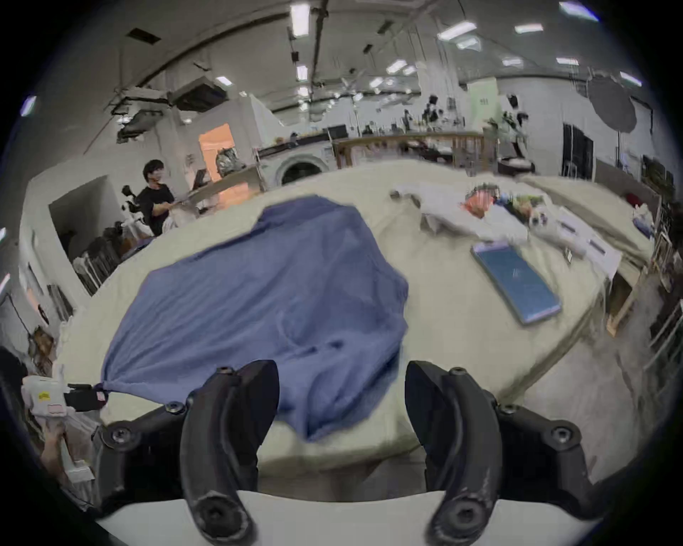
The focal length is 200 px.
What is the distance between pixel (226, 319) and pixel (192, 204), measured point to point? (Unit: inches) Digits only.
74.9

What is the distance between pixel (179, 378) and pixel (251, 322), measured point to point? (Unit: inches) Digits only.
5.5

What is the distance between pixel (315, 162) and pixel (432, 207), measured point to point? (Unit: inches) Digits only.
55.5

